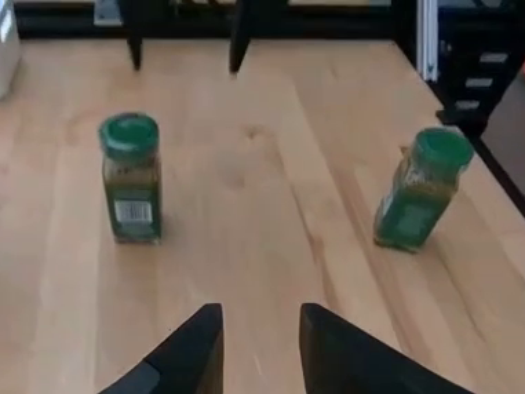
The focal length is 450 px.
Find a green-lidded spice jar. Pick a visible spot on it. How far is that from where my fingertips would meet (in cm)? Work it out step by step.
Where the fingertips would meet: pixel (259, 331), depth: about 11.0 cm
Green-lidded spice jar: pixel (127, 131), depth: about 32.4 cm
Ahead = object depth - fingertip depth = 32.4 - 11.0 = 21.4 cm
Right of the fingertips: about -7.6 cm
Down from the fingertips: about -10.8 cm
Distance = sqrt(ahead^2 + right^2 + down^2) = sqrt(21.4^2 + (-7.6)^2 + (-10.8)^2) = 25.1 cm
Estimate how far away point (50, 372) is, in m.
0.318
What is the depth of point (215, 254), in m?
0.396
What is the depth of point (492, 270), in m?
0.405
